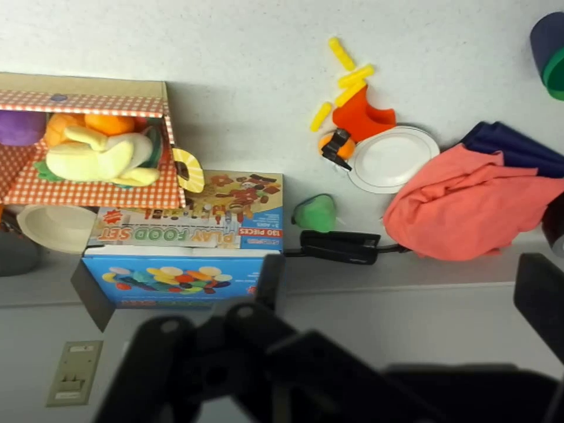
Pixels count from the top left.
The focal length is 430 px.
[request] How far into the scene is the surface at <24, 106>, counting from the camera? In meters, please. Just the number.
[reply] 0.53
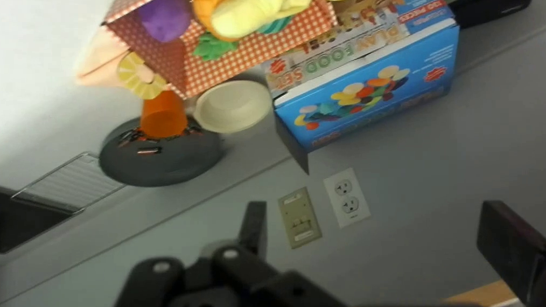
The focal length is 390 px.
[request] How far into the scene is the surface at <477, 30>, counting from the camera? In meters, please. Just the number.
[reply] 0.75
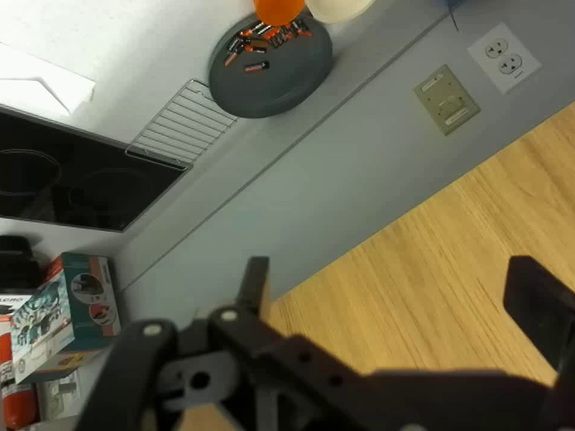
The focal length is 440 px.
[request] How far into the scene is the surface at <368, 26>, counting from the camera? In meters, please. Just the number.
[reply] 0.87
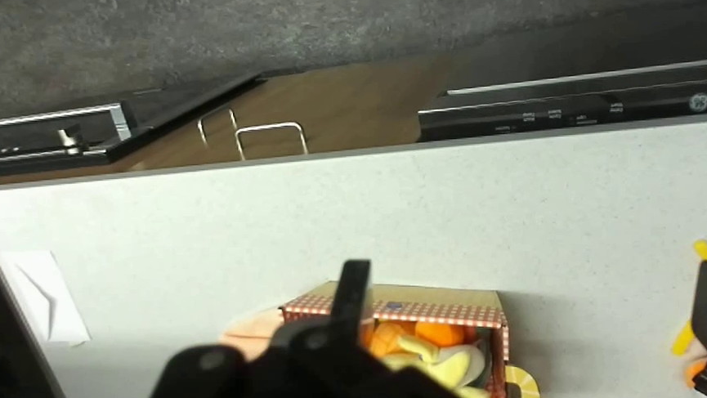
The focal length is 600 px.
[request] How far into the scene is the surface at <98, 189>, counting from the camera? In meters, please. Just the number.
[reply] 0.88
